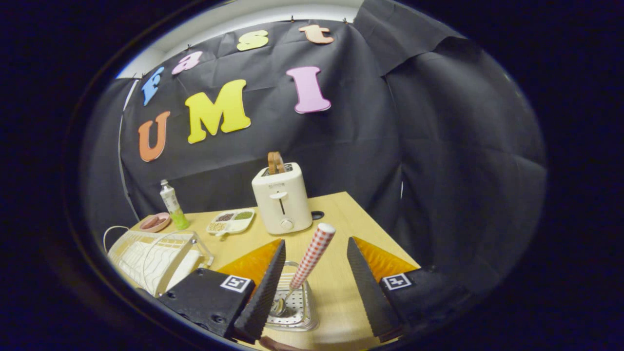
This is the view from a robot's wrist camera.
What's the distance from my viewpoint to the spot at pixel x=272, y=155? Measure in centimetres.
41.4
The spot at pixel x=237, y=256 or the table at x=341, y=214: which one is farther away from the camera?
table at x=341, y=214
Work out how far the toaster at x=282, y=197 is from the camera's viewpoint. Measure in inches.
12.8
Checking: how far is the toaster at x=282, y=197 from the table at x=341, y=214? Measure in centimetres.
20.1
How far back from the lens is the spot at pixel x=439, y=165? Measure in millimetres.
443
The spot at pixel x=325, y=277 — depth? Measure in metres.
0.214
